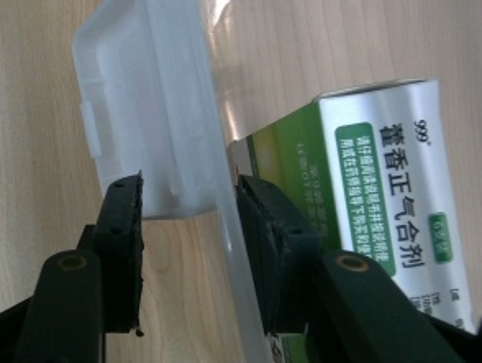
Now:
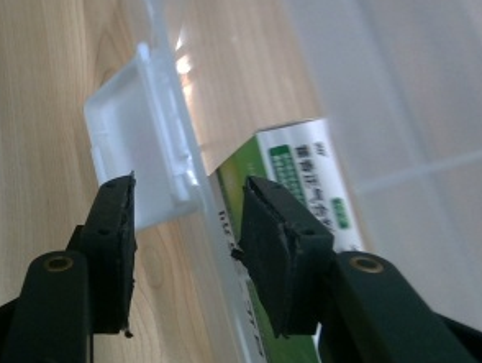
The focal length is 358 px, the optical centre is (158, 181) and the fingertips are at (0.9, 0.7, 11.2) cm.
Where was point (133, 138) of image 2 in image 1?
[134, 92]
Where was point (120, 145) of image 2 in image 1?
[121, 97]
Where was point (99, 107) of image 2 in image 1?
[92, 45]
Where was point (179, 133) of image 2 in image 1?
[191, 98]
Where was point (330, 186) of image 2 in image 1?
[429, 190]
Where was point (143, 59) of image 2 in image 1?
out of view
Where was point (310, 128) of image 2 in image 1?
[410, 97]
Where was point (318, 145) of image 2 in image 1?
[421, 125]
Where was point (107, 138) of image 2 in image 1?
[103, 88]
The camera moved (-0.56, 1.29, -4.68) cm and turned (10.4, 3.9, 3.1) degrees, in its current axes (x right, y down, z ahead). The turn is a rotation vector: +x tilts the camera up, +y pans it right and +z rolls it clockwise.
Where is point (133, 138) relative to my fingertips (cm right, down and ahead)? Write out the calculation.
In image 1: (134, 92)
Lens distortion: small
Corrected for the turn = (134, 92) rotated by (-10.4, -3.9, -3.1) degrees = (107, 160)
Disparity in x = 107 - 133 = -26 px
Pixels from centre = 107 - 158 = -51 px
Depth = (focal length * move right - pixels from centre * move ahead) / disparity = (358 * (-0.56) - (-51) * (-4.68)) / (-26) = (-200.48 - 238.68) / (-26) = -439.16 / (-26) = 16.9 cm
Right of the camera = (x - centre x) * depth / focal length = (133 - 158) * 16.9 / 358 = -1.2 cm
Down from the camera = (y - centre y) * depth / focal length = (138 - 181) * 16.9 / 358 = -2.0 cm
From the fingertips = (right, down, depth) - fingertips = (-1.2, -2.0, 16.9) - (0.9, 0.7, 11.2) = (-2.1, -2.7, 5.7) cm
Between the fingers? no
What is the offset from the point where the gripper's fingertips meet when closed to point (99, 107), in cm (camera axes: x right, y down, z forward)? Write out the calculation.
In image 1: (92, 45)
Lens distortion: small
Corrected for the turn = (92, 45) rotated by (-10.4, -3.9, -3.1) degrees = (65, 118)
Disparity in x = 65 - 99 = -34 px
Pixels from centre = 65 - 158 = -93 px
Depth = (focal length * move right - pixels from centre * move ahead) / disparity = (358 * (-0.56) - (-93) * (-4.68)) / (-34) = (-200.48 - 435.24) / (-34) = -635.72 / (-34) = 18.7 cm
Right of the camera = (x - centre x) * depth / focal length = (99 - 158) * 18.7 / 358 = -3.1 cm
Down from the camera = (y - centre y) * depth / focal length = (107 - 181) * 18.7 / 358 = -3.9 cm
From the fingertips = (right, down, depth) - fingertips = (-3.1, -3.9, 18.7) - (0.9, 0.7, 11.2) = (-4.0, -4.6, 7.5) cm
Between the fingers? no
